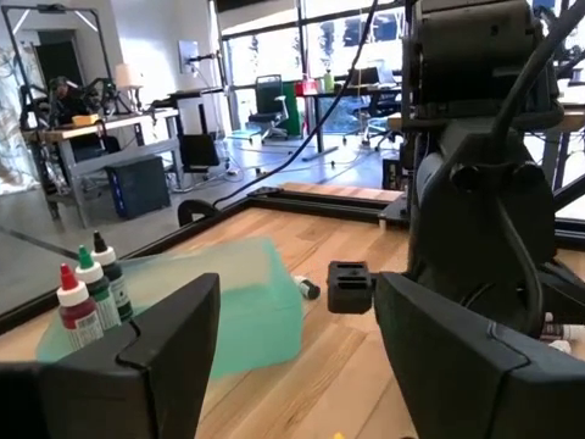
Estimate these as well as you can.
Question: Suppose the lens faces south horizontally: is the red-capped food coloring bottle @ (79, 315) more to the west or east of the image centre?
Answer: east

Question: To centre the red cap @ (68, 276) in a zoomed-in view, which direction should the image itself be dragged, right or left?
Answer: right

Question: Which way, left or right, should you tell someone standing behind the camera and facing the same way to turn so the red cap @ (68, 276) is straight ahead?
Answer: left

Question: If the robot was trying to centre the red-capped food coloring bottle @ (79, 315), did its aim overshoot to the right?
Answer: yes

